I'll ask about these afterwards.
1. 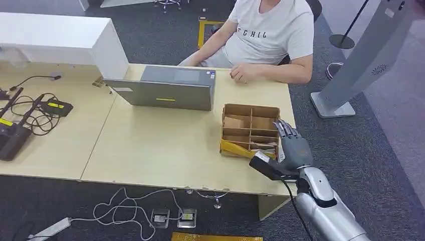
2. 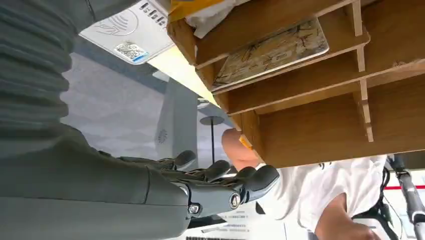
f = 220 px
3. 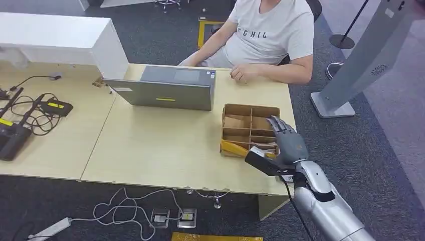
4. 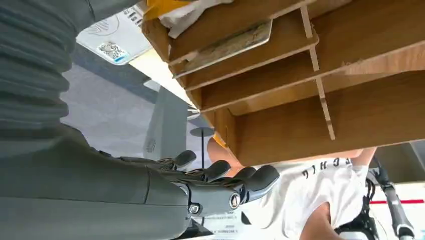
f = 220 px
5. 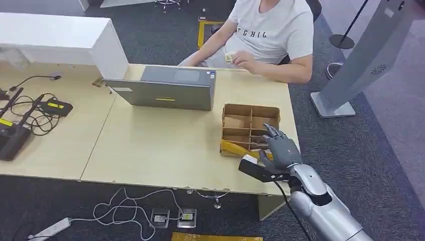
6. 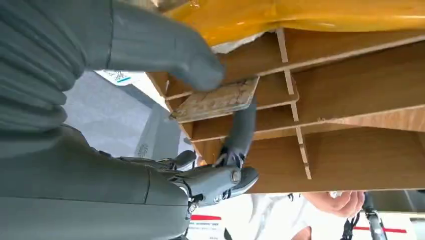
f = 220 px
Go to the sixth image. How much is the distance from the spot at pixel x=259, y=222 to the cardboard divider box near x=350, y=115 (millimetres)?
627 mm
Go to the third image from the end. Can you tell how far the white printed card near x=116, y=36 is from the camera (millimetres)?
207 mm
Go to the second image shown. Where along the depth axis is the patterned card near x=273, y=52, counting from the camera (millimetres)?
107 mm
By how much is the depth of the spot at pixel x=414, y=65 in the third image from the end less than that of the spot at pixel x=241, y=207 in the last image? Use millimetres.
516 mm
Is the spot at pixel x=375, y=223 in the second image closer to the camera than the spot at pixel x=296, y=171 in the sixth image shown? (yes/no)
No
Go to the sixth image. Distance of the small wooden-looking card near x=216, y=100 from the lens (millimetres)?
140 mm
